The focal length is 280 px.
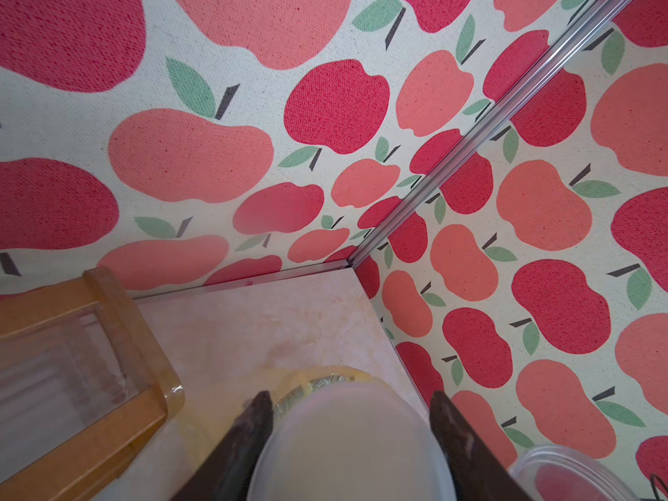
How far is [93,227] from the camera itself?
359mm

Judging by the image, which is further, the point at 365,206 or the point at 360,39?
the point at 365,206

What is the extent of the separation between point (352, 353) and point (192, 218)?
0.451m

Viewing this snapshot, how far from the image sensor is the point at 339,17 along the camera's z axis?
306 millimetres

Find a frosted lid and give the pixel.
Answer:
[346, 446]

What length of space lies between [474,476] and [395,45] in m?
0.438

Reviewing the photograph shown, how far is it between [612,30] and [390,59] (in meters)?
0.449

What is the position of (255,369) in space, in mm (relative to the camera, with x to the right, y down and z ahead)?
(-143, 206, 533)

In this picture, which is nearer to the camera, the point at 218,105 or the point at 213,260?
the point at 218,105

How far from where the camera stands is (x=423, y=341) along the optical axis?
776 millimetres

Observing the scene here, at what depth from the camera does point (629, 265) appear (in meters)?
0.469

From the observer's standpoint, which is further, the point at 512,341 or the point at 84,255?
the point at 512,341

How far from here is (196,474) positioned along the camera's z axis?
0.065 m

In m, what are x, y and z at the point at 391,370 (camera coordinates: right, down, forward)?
(0.152, 0.290, 0.719)

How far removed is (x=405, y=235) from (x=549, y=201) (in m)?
0.347

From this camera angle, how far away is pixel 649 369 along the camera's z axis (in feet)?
1.518

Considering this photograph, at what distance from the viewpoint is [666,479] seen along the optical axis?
1.513ft

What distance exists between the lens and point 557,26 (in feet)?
1.565
